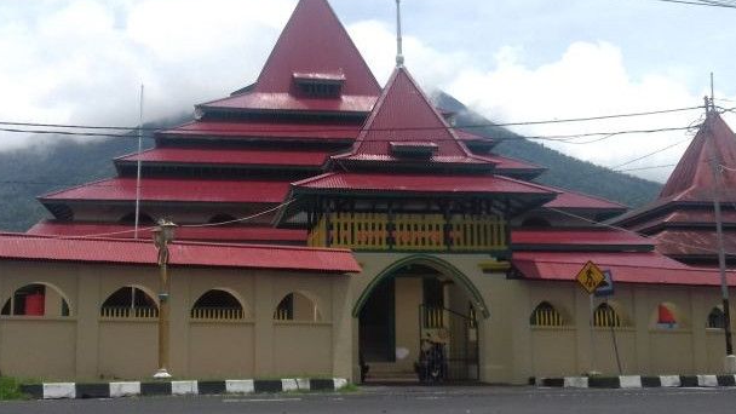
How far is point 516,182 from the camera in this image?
23718 millimetres

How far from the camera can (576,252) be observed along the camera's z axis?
100ft

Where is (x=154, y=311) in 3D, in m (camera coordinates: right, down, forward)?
(-4.01, 1.97, 19.26)

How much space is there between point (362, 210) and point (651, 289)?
6.79m

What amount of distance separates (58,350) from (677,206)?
25845 millimetres

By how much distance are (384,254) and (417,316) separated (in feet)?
15.1

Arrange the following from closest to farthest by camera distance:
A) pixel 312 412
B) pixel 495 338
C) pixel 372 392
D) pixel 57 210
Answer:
pixel 312 412 < pixel 372 392 < pixel 495 338 < pixel 57 210

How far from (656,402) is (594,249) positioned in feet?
56.6

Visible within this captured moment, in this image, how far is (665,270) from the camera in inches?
925

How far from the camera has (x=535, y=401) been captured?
14.5m

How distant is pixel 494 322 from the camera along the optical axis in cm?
2204

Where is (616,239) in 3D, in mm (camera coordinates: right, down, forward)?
(7673, 987, 31723)

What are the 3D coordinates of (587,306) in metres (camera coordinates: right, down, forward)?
(4.81, 2.18, 22.53)

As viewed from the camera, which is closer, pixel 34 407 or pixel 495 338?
pixel 34 407

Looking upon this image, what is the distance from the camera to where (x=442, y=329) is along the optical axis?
934 inches

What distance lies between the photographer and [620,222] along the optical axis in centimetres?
4123

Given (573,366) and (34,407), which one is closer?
(34,407)

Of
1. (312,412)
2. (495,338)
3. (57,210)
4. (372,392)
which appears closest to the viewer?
(312,412)

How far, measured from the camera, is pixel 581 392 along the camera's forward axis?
17.1 meters

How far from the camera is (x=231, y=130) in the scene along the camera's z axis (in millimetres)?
31708

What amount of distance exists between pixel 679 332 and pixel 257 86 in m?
16.3

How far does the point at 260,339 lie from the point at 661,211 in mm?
23240
